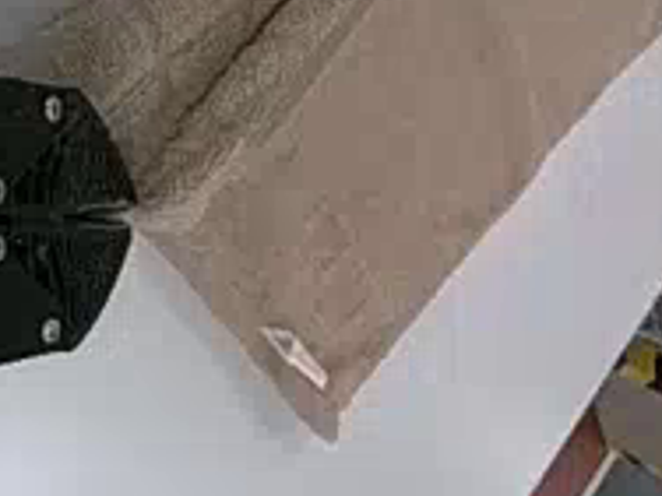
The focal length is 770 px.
Point (593, 409) sits 110.1 inches from the camera.
The depth of point (22, 26) is 9.0 inches.
From the viewpoint of this photo, point (269, 230) is 12.4 inches away.
